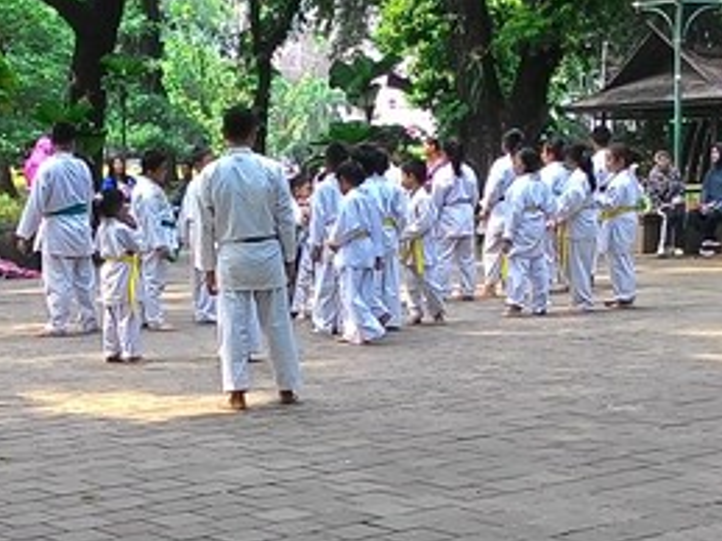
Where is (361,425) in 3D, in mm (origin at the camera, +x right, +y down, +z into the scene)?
(-2, 841, 9100)

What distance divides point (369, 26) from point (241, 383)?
40.7m

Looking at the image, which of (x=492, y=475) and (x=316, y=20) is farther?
(x=316, y=20)

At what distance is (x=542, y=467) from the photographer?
25.5ft

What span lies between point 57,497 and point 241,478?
2.93 feet

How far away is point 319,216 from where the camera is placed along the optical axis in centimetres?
1389

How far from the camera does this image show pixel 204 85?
44.9 meters

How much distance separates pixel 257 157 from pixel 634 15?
1326 inches

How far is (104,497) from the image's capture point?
7125 millimetres

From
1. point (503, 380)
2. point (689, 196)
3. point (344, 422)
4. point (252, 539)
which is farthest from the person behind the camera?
point (689, 196)

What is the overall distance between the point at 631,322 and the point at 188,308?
457cm

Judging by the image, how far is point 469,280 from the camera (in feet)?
58.7

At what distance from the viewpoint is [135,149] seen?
36167mm

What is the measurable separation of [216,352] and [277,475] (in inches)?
198

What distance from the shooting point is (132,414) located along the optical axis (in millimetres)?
9534

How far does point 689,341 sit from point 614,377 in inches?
89.1

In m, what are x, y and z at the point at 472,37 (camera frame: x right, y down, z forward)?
(1.32, -2.80, 20.71)

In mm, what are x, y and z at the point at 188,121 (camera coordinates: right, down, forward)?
(-3884, -3343, 37533)

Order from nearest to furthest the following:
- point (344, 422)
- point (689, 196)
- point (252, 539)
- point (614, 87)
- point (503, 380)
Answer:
1. point (252, 539)
2. point (344, 422)
3. point (503, 380)
4. point (689, 196)
5. point (614, 87)

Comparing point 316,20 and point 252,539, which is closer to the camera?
point 252,539

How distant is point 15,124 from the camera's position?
30.3 metres

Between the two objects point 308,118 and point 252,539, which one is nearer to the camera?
point 252,539

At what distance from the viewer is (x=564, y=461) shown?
26.0ft
